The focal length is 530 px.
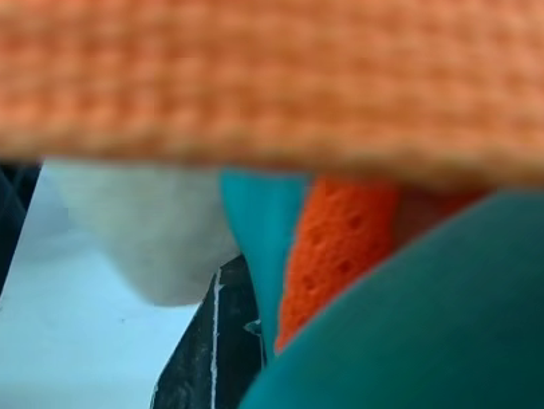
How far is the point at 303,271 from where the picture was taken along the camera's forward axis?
59 millimetres

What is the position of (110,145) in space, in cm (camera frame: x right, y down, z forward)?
(-1.4, -0.5, 4.4)

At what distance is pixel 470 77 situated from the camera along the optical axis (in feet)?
0.158

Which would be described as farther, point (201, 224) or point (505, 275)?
point (201, 224)

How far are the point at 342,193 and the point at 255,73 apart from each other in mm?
19

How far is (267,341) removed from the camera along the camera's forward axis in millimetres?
66

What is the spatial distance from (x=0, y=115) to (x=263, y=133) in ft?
0.072

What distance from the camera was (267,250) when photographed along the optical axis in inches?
2.64

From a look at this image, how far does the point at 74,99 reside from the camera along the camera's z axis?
44 mm

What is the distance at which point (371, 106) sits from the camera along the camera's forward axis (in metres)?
0.047

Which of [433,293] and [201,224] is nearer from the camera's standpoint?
[433,293]

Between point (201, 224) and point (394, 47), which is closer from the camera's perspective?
point (394, 47)

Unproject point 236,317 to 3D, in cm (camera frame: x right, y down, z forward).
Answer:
(-0.5, 1.5, 7.0)

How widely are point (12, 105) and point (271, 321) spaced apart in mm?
38

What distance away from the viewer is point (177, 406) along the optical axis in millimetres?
66

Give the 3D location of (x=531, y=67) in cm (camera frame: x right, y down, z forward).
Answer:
(2.3, -1.2, 4.9)

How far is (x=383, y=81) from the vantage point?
4.7 centimetres

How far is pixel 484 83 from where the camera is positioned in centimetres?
4.8

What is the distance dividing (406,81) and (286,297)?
2.7 cm
